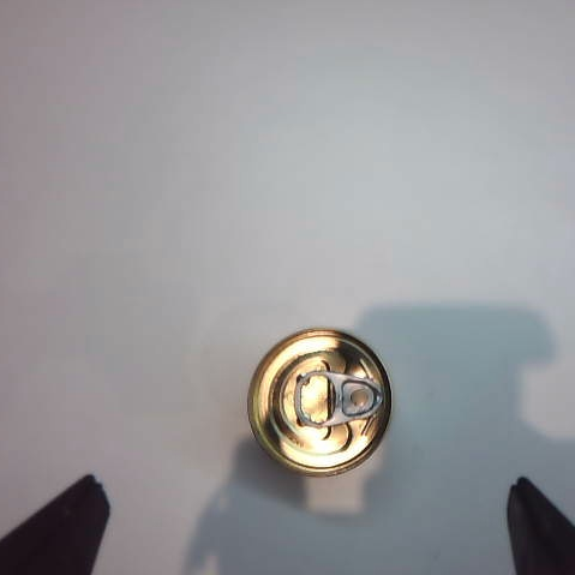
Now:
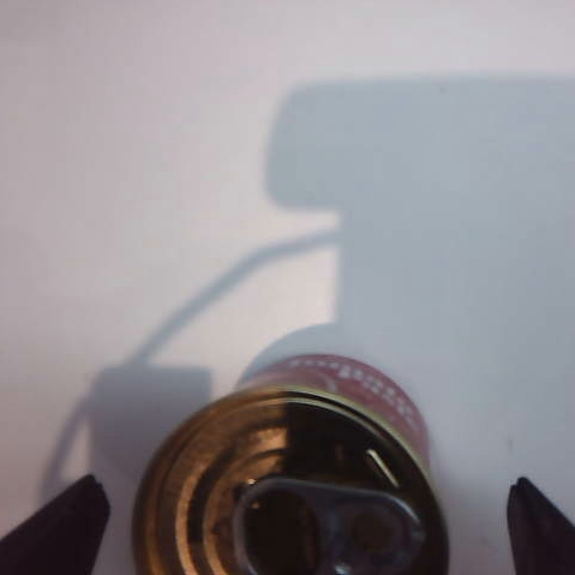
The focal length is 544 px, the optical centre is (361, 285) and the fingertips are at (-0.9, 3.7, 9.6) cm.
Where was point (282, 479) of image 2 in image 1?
[321, 372]
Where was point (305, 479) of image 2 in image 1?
[332, 373]
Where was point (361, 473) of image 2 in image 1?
[356, 371]
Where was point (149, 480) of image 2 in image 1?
[257, 371]
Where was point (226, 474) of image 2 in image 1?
[294, 369]
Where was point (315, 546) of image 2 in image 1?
[333, 404]
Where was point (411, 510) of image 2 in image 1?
[377, 387]
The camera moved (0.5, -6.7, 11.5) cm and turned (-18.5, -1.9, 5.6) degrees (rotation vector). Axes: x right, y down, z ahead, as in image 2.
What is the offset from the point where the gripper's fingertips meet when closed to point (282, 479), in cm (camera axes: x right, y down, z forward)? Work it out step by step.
Same point in image 1: (321, 372)
Lens distortion: small
Corrected for the turn = (321, 372) rotated by (18.5, 1.9, -5.6) degrees = (339, 198)
Parallax in y = 198 - 479 = -281 px
Pixels from centre = 198 - 285 = -87 px
Depth = (focal length * move down - pixels from centre * move ahead) / parallax = (544 * (-6.7) - (-87) * 11.5) / (-281) = (-3644.8 - (-1000.5)) / (-281) = -2644.3 / (-281) = 9.4 cm
Right of the camera = (x - centre x) * depth / focal length = (282 - 361) * 9.4 / 544 = -1.4 cm
Down from the camera = (y - centre y) * depth / focal length = (479 - 285) * 9.4 / 544 = 3.4 cm
From the fingertips = (right, down, depth) - fingertips = (-1.4, 3.4, 9.4) - (-0.9, 3.7, 9.6) = (-0.5, -0.3, -0.2) cm
If I closed now, would that point be between the fingertips? yes
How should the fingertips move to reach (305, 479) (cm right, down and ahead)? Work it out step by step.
Same point in image 1: (332, 373)
Lens distortion: small
Corrected for the turn = (332, 373) rotated by (18.5, 1.9, -5.6) degrees = (350, 198)
Parallax in y = 198 - 479 = -281 px
Pixels from centre = 198 - 285 = -87 px
Depth = (focal length * move down - pixels from centre * move ahead) / parallax = (544 * (-6.7) - (-87) * 11.5) / (-281) = (-3644.8 - (-1000.5)) / (-281) = -2644.3 / (-281) = 9.4 cm
Right of the camera = (x - centre x) * depth / focal length = (305 - 361) * 9.4 / 544 = -1.0 cm
Down from the camera = (y - centre y) * depth / focal length = (479 - 285) * 9.4 / 544 = 3.4 cm
From the fingertips = (right, down, depth) - fingertips = (-1.0, 3.4, 9.4) - (-0.9, 3.7, 9.6) = (-0.1, -0.3, -0.2) cm
If I closed now, would that point be between the fingertips? yes
